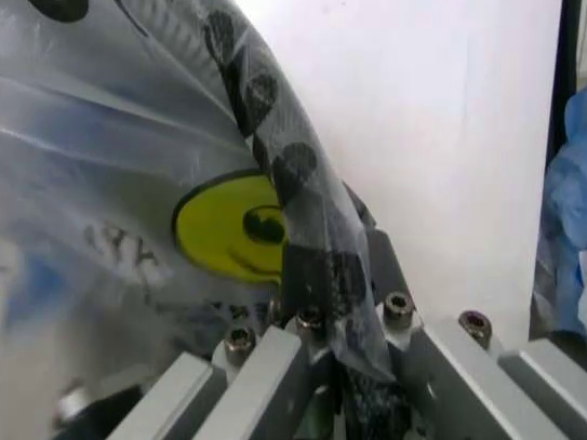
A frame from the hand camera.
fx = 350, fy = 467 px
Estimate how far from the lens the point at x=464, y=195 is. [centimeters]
46.1 cm
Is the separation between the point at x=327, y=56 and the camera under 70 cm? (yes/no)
Yes
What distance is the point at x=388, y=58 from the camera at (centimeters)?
40.1 cm
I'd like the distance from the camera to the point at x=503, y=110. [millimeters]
440 mm
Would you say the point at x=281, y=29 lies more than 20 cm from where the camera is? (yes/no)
Yes
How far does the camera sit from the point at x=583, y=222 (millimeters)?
597 mm
